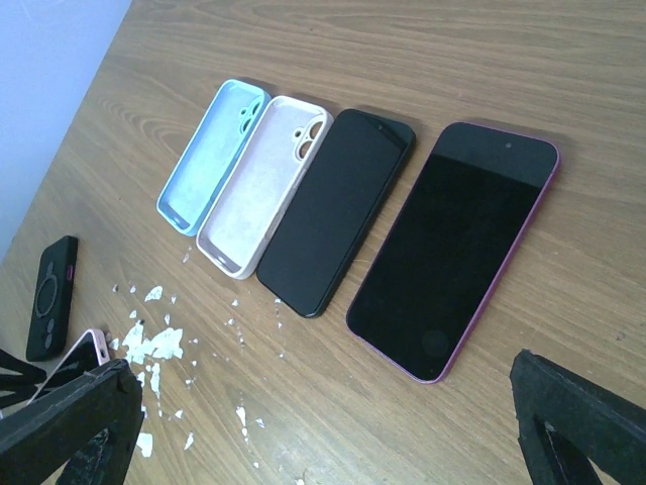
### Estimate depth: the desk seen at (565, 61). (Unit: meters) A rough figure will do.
~0.22 meters

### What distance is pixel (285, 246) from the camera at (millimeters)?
~296 millimeters

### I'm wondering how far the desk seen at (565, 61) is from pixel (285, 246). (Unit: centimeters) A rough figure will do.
~21 centimeters

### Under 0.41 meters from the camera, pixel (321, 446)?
yes

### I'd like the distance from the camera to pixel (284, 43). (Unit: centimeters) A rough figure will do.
~37 centimeters

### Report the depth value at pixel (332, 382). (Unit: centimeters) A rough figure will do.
~25 centimeters

